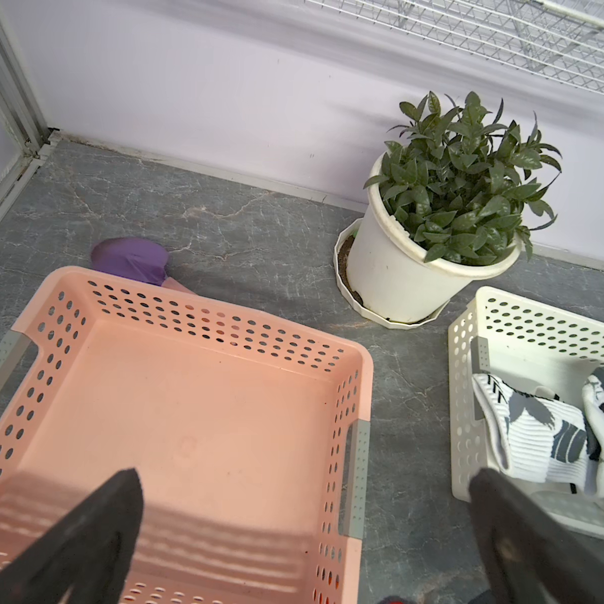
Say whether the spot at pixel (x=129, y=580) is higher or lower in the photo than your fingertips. In the photo, the spot at pixel (x=129, y=580) appears lower than the fingertips.
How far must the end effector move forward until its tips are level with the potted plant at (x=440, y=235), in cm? 23.8 cm forward.
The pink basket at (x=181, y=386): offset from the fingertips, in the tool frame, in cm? The gripper should go 12.0 cm left, 14.7 cm down and 21.1 cm forward.
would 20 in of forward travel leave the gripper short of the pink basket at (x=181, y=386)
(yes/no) No.
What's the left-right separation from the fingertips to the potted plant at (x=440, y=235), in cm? Around 13.0 cm right.
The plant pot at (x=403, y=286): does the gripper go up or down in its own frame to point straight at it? In gripper coordinates, the vertical direction toward the plant pot at (x=403, y=286) is down.
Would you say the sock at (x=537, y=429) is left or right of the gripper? Right, judging by the image.
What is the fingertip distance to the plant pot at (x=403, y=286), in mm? I'd put it at 299 mm.
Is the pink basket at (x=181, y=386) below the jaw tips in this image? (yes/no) No.
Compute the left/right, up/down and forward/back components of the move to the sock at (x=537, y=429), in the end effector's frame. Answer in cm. In the end effector's frame, the offset from the fingertips to the sock at (x=537, y=429) is 23.9 cm right, 17.5 cm down and 18.5 cm forward.
